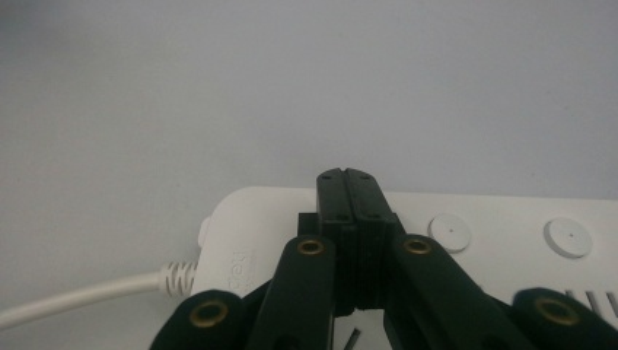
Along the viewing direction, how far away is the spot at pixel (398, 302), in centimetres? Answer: About 6.8 cm
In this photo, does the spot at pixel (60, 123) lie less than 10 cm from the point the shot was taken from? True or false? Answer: False
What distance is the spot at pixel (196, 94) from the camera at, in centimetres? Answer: About 20.2 cm
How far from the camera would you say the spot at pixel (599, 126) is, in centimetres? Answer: About 18.6 cm
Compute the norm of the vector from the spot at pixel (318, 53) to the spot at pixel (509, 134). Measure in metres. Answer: About 0.133 m
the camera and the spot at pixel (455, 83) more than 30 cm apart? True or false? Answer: False
